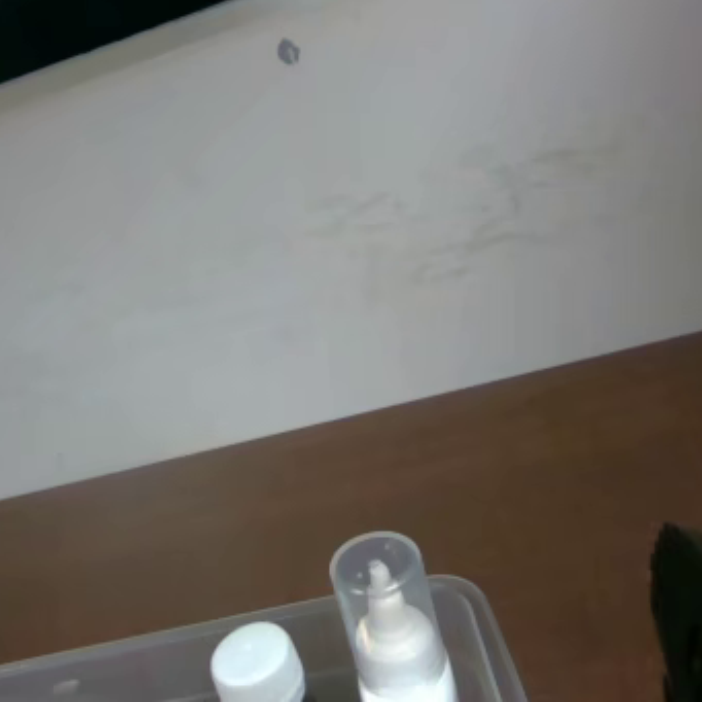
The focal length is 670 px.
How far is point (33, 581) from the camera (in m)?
0.545
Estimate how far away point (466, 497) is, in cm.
48.1
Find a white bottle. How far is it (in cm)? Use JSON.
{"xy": [377, 575], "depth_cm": 20.9}
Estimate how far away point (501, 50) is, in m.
0.551
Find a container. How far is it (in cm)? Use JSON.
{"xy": [141, 670], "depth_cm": 28.1}
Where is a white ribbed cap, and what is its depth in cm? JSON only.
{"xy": [254, 659], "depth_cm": 22.9}
